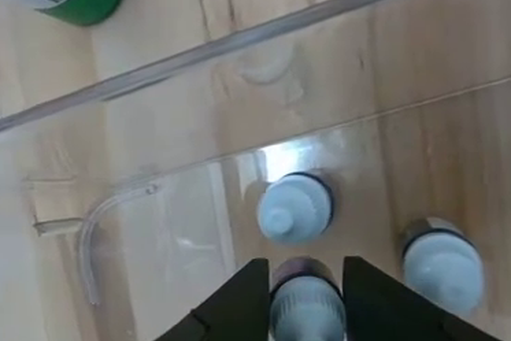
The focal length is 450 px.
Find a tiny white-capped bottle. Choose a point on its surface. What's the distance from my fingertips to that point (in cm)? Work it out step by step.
Where the fingertips would meet: at (310, 280), depth ≈ 11.0 cm
Tiny white-capped bottle: at (295, 210), depth ≈ 10.5 cm
Forward = object depth − fingertip depth = 10.5 − 11.0 = -0.5 cm
Right of the fingertips ≈ -0.4 cm
Down from the fingertips ≈ -1.7 cm
Distance = √(forward² + right² + down²) = √((-0.5)² + (-0.4)² + (-1.7)²) = 1.8 cm
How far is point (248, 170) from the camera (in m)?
0.153
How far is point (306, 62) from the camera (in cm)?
14.4
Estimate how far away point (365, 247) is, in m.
0.145
